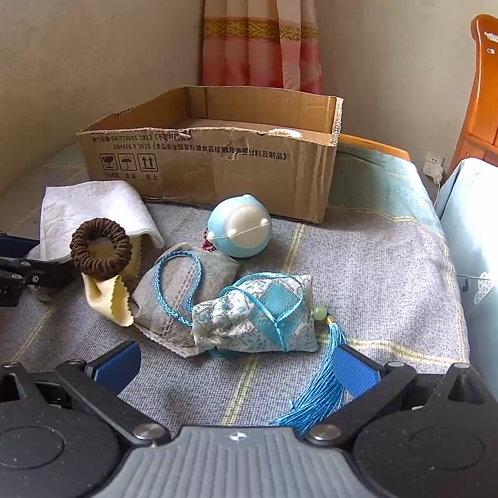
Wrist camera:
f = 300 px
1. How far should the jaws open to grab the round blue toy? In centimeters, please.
4.5 centimetres
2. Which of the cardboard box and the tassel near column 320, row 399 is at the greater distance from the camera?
the cardboard box
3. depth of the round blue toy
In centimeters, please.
20.0 centimetres
